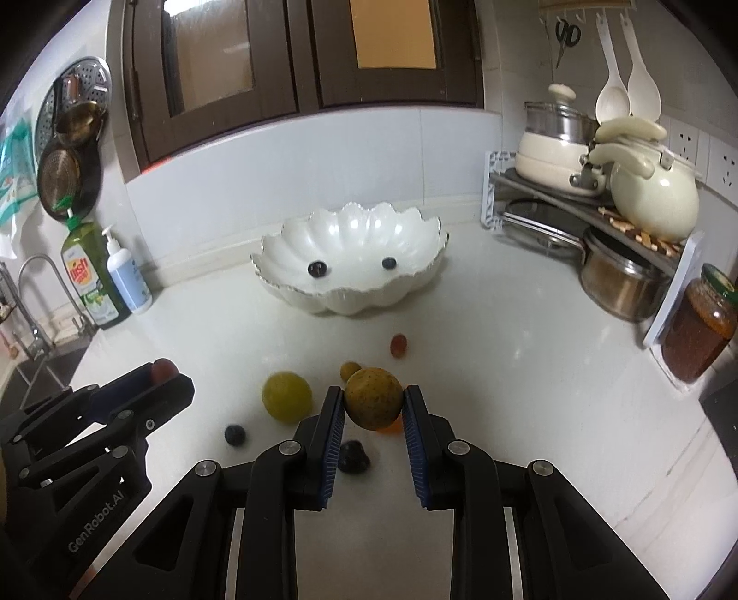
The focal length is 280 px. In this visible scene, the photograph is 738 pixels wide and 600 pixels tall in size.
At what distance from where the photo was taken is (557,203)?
0.336 m

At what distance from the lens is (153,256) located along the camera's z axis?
469 mm

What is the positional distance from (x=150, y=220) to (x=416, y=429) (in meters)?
0.620

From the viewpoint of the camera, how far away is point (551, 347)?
0.293 m

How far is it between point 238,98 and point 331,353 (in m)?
0.515

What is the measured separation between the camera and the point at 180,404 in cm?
11.7

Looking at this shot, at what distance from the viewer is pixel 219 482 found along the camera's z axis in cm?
6.1

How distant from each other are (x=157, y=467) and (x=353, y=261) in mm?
412

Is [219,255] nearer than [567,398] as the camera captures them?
No

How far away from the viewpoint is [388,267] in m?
0.429

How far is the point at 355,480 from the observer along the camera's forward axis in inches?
8.18

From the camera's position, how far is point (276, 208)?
1.611 feet

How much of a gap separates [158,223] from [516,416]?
2.194ft

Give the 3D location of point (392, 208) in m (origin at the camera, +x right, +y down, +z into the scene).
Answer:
(0.036, -0.198, 0.489)

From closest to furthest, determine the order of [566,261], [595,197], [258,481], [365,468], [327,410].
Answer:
[258,481], [327,410], [365,468], [595,197], [566,261]

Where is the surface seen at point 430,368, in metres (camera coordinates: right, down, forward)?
(0.060, 0.054, 0.294)

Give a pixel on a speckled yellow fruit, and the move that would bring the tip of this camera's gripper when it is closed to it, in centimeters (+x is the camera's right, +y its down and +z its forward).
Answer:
[374, 397], offset (-0.1, -0.5, -1.8)

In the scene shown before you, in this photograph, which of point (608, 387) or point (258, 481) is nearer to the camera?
point (258, 481)
